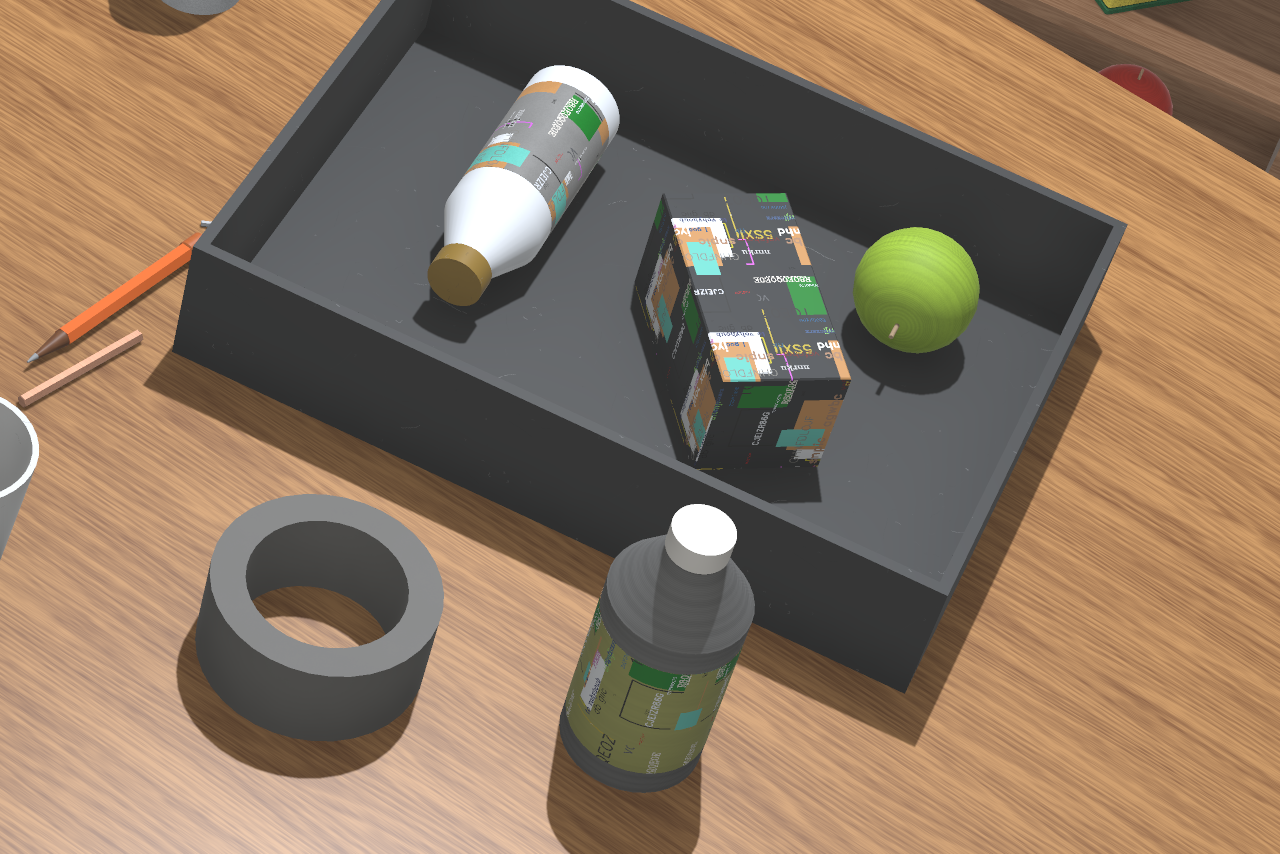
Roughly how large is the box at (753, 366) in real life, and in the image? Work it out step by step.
Actual size ≈ 14.8 cm
Endpoints: (700, 194), (784, 467)
Apparent size = sqrt((784 - 700)^2 + (467 - 194)^2) = 286 px
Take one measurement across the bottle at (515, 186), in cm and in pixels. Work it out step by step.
Actual size ≈ 5.2 cm
Endpoints: (476, 159), (560, 216)
Apparent size = sqrt((560 - 476)^2 + (216 - 159)^2) = 102 px
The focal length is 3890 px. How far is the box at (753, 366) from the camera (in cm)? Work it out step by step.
Distance = focal length * actual size / apparent size = 3890 * 14.8 / 286 = 201.3 cm
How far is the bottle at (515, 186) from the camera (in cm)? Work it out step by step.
Distance = focal length * actual size / apparent size = 3890 * 5.2 / 102 = 198.3 cm
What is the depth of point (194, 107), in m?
2.053
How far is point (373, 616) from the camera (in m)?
1.846
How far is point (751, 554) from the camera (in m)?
1.867
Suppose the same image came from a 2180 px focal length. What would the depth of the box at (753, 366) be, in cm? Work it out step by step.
Distance = focal length * actual size / apparent size = 2180 * 14.8 / 286 = 112.8 cm
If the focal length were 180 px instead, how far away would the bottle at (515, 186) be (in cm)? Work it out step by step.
Distance = focal length * actual size / apparent size = 180 * 5.2 / 102 = 9.2 cm
